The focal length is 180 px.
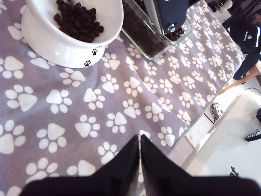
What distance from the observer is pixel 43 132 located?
208 mm

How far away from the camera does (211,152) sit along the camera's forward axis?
0.327m

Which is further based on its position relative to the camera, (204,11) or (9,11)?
(204,11)

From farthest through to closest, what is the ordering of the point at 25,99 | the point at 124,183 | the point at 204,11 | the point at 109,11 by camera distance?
the point at 204,11, the point at 109,11, the point at 25,99, the point at 124,183

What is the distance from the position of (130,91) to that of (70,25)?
12.6 cm

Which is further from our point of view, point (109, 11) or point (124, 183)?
point (109, 11)

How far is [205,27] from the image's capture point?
564 mm

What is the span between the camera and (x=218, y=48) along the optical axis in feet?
1.775

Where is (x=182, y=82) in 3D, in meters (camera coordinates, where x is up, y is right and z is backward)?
(0.037, 0.102, -0.383)

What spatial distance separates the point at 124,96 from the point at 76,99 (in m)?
0.075

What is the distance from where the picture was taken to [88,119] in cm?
24.2

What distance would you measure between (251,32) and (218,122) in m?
1.462

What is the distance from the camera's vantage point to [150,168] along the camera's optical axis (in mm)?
89

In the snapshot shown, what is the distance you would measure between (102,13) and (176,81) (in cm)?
19.1

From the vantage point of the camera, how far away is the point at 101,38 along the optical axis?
0.256 m

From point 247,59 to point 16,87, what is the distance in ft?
5.815

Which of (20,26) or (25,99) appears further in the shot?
(20,26)

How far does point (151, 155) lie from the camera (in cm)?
9.9

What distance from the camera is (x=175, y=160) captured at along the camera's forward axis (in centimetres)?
125.0

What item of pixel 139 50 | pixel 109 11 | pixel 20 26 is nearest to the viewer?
pixel 20 26

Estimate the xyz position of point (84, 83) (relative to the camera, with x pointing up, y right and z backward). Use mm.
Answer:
(23, -68, -261)

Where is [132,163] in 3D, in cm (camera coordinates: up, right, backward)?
(-3.2, 0.0, -9.5)
